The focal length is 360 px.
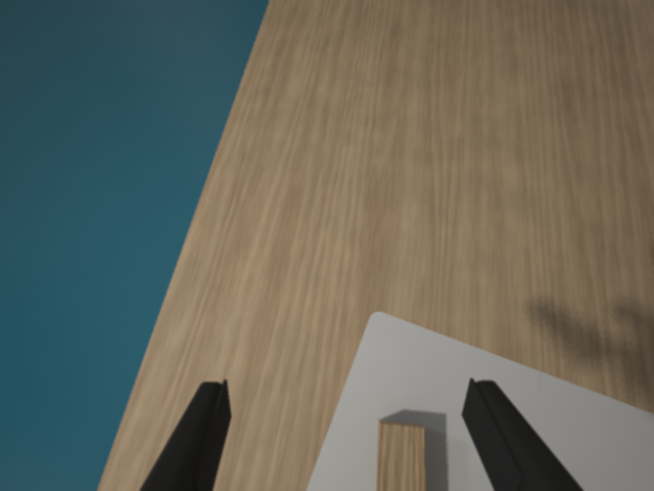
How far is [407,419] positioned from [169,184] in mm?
1402

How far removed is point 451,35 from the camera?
61.6 cm

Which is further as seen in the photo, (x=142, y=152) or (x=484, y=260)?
(x=142, y=152)

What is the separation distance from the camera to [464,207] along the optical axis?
0.487 m

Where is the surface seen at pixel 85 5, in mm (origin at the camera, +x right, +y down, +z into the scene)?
(-1371, -1359, 2059)

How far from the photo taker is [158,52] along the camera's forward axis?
183.4 centimetres

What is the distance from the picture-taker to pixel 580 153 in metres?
0.501

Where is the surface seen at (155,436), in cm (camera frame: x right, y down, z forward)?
(-19.5, 21.7, 41.4)

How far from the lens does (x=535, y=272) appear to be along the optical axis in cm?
44.3

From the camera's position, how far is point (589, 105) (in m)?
0.531

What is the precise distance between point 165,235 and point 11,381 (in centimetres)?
69.2

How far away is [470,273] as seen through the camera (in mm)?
451

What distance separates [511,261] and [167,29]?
2137 millimetres

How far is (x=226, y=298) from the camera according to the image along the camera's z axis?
1.545 ft

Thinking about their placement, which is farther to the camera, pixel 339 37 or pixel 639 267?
pixel 339 37

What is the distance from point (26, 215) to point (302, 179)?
61.66 inches

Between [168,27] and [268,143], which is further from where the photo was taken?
[168,27]
